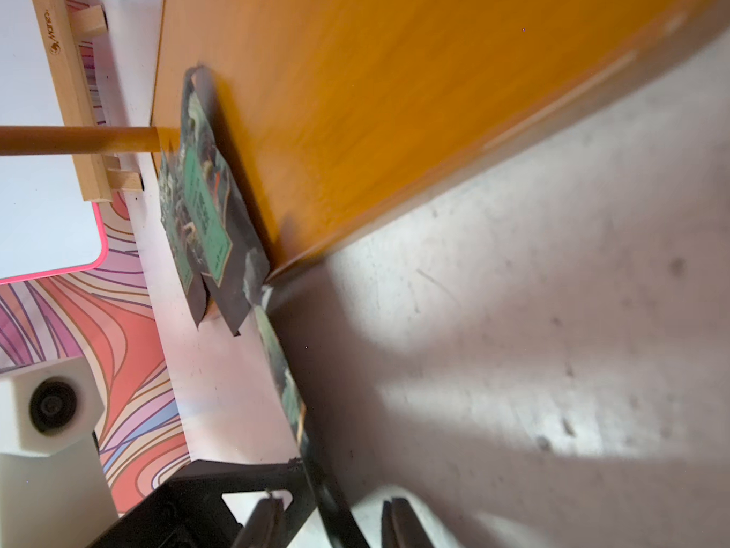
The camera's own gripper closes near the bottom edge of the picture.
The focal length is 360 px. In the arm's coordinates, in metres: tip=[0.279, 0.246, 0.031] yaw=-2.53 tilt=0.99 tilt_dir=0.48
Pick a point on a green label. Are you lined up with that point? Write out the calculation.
Green label: pixel (201, 204)
Spot straight below the gripper: (349, 515)
Gap right in the image ~ -0.115 m
Gap up in the image ~ 0.068 m
Image right, in the arm's axes = (cos(yaw), sin(yaw)) = (cos(-2.53), sin(-2.53)) = (-0.819, -0.574)
Image up, in the arm's axes = (-sin(yaw), cos(yaw)) = (0.574, -0.819)
Move = gap right * image right + gap up * image up = -0.115 * (-0.819, -0.574) + 0.068 * (0.574, -0.819) = (0.133, 0.010) m
Goal = tip + move = (0.279, 0.246) + (0.133, 0.010) = (0.412, 0.256) m
Distance to move = sqrt(0.133**2 + 0.010**2) = 0.133 m
Lined up (within 0.02 m)? 0.133 >= 0.02, so no
